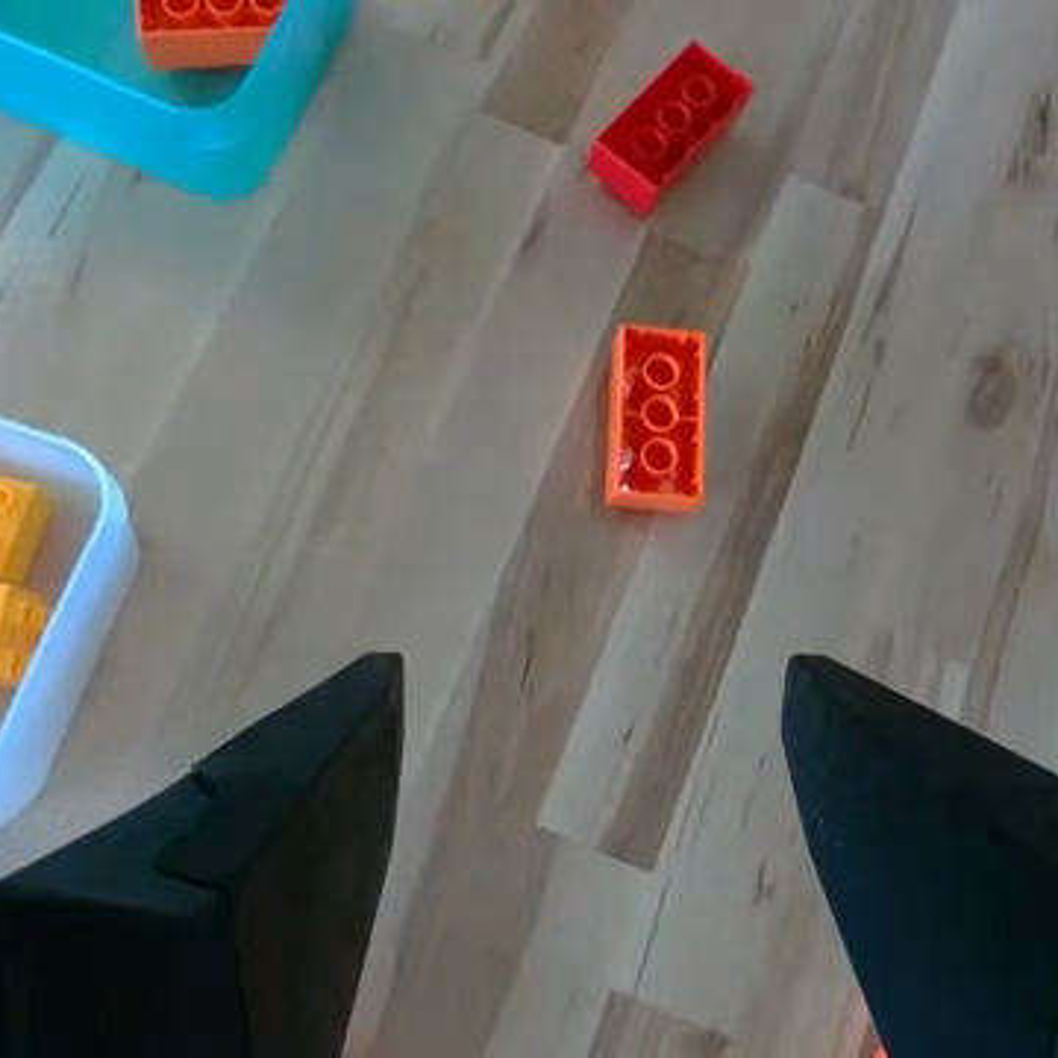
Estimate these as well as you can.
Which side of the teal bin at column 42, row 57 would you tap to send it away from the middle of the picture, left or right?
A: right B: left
A: right
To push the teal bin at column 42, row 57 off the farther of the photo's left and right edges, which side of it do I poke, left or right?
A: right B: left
B: left
